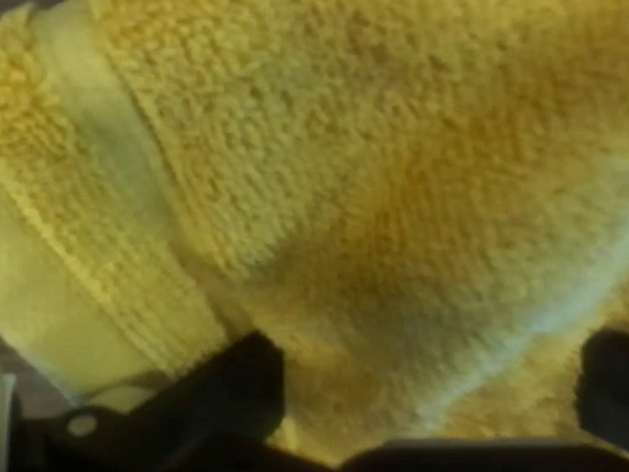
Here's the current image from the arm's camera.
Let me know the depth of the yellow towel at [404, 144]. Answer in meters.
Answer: 0.123 meters, roughly.
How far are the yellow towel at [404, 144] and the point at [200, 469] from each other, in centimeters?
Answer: It's about 7.2 centimeters.
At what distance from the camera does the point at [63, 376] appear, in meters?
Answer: I'd estimate 0.135 meters.
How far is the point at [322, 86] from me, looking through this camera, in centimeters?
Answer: 12.0 centimeters, roughly.
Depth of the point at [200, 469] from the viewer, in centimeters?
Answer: Around 8.4 centimeters.
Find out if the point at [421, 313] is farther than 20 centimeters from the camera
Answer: no
